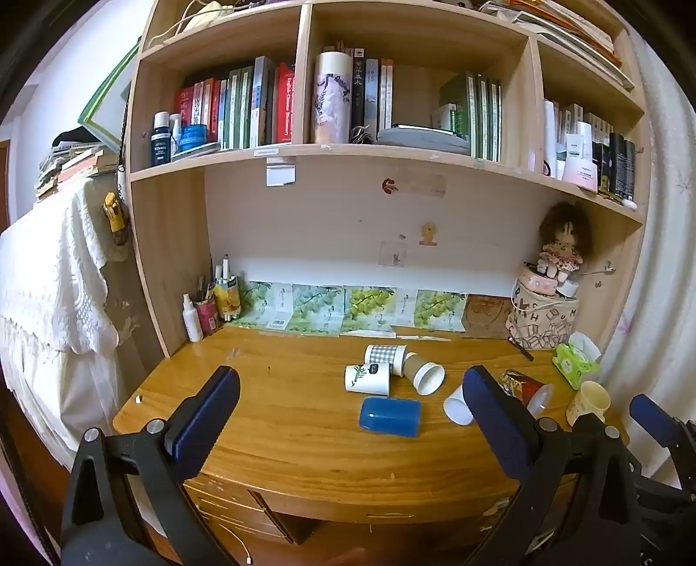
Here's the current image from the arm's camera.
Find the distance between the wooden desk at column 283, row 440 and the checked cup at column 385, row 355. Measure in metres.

My estimate is 0.268m.

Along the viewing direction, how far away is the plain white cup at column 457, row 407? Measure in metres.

About 0.430m from the camera.

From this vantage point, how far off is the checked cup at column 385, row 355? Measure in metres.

Somewhere near 0.543m.

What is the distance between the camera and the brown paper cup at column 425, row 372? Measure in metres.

I'd say 0.480m.

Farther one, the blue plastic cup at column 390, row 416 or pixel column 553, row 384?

Pixel column 553, row 384 is the farther one.

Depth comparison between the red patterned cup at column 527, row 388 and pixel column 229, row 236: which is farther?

Pixel column 229, row 236 is further away.

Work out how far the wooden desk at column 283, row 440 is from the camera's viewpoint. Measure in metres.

Depth: 0.396m.

